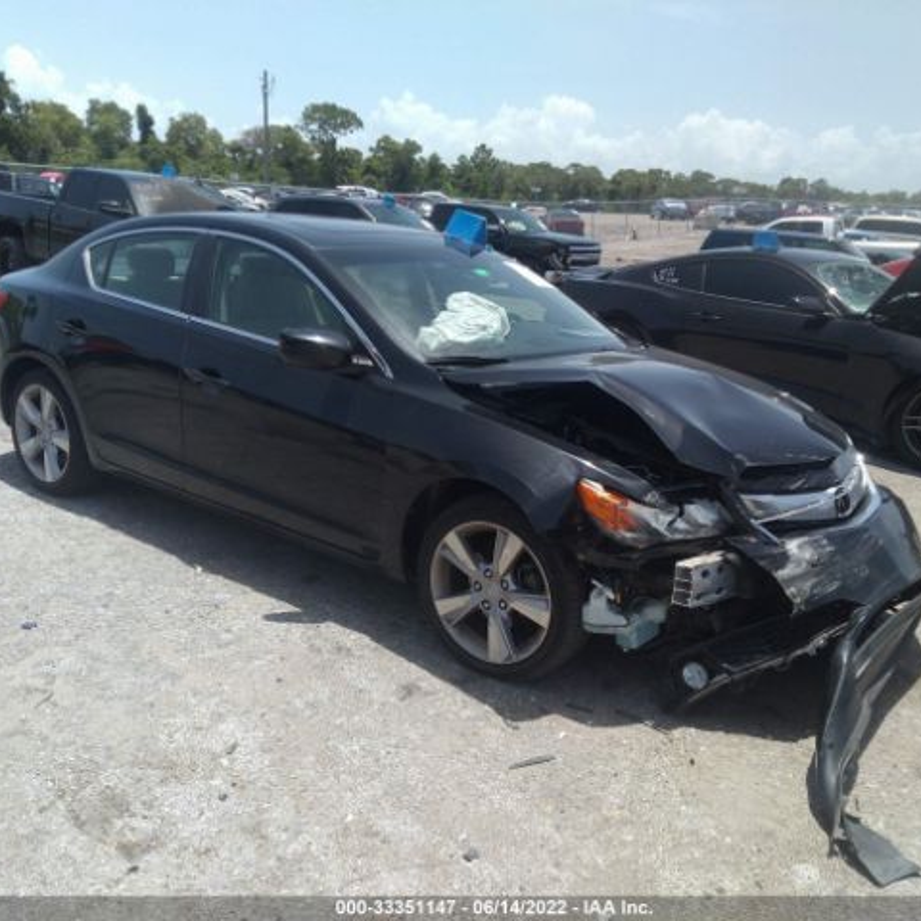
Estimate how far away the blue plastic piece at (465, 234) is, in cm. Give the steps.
Opposite edges: (468, 210), (468, 254)
Actual span ≈ 23.3 cm
Span in the image = 254 - 210 = 44 px
Focal length ≈ 930 px
Depth = focal length * actual span / span in the image = 930 * 23.3 / 44 = 492.5 cm
